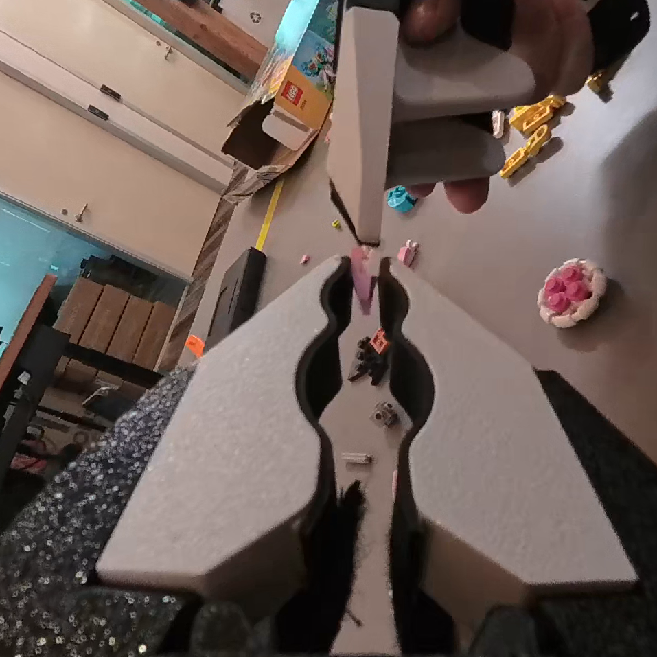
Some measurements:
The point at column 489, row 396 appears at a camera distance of 8.9 cm.
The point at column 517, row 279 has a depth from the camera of 24.2 cm.
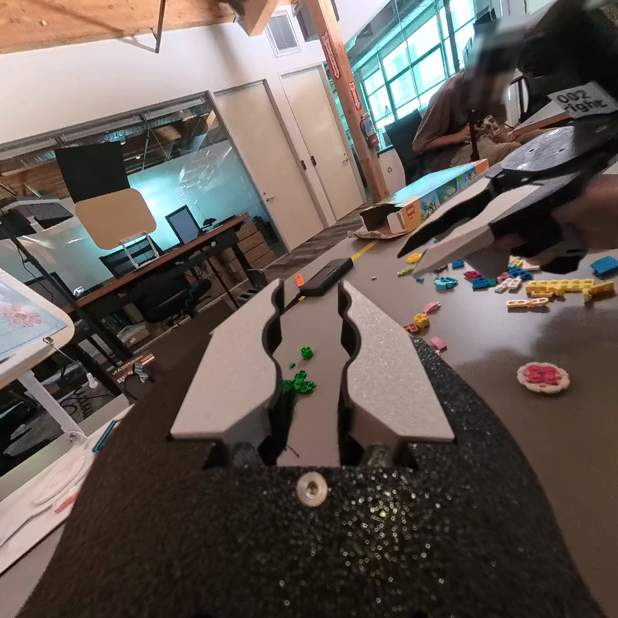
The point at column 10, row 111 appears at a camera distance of 252.3 cm.
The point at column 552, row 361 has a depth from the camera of 20.4 cm.
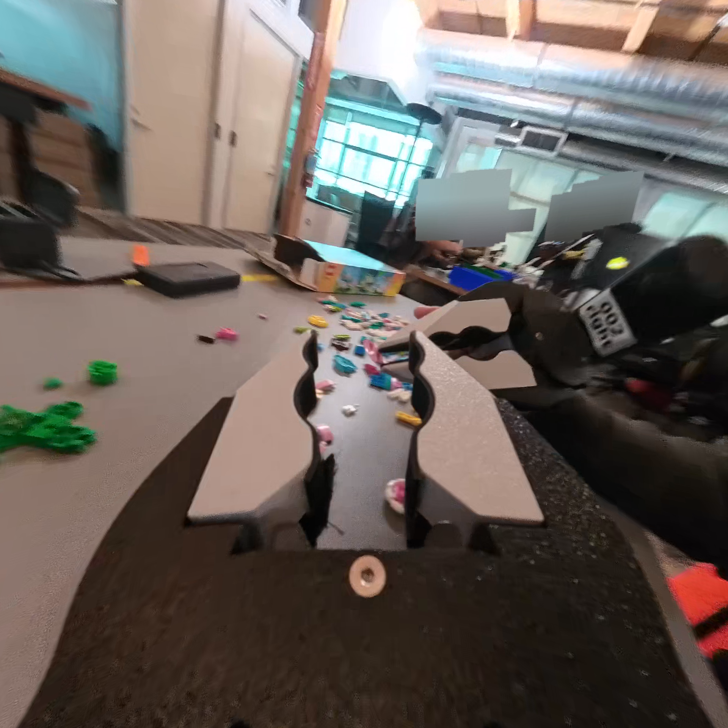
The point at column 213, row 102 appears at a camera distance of 356.6 cm.
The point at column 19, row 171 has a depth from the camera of 130.6 cm.
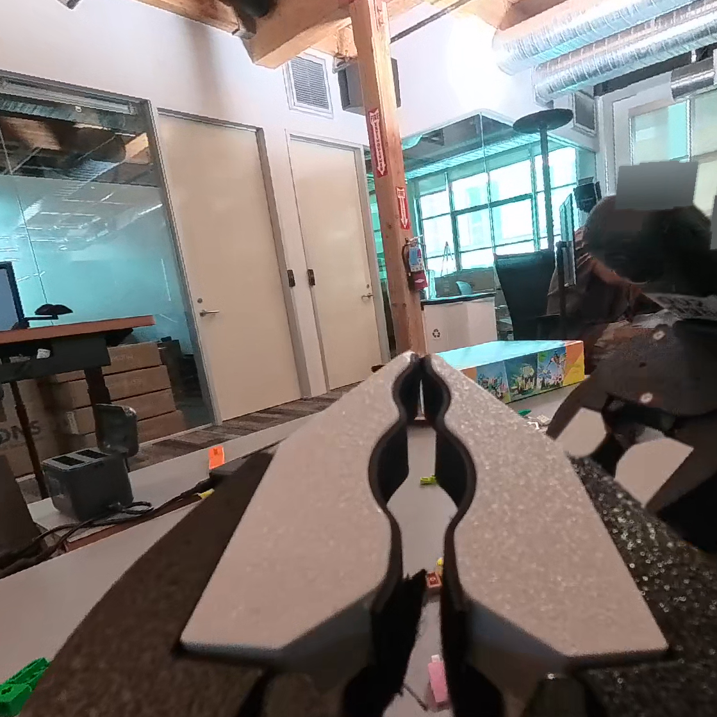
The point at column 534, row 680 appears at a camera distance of 6.1 cm.
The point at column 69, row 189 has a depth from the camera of 381.5 cm.
